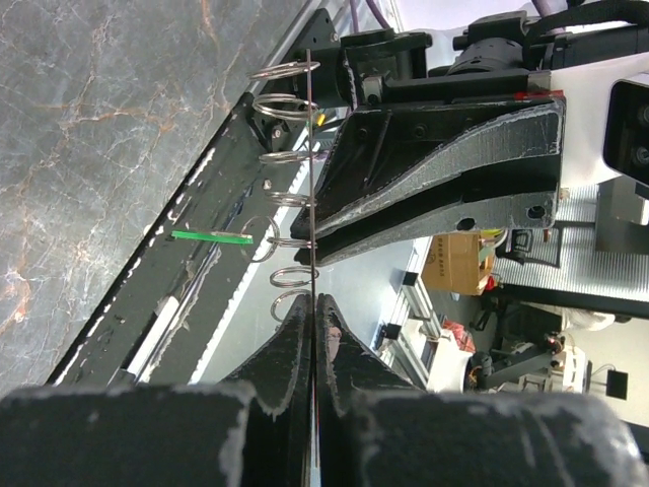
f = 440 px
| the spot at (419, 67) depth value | 407 millimeters |
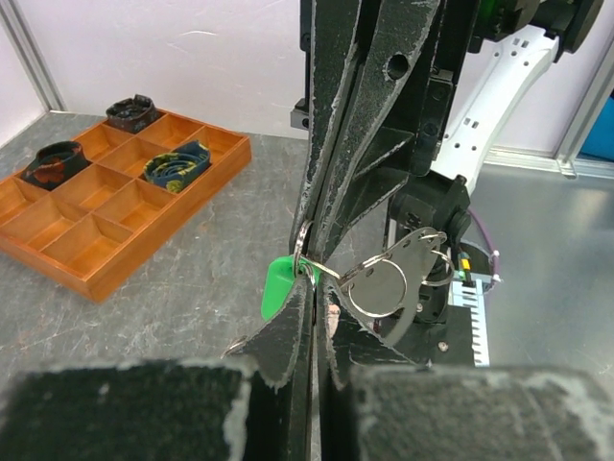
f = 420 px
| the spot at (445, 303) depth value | 506 millimeters |
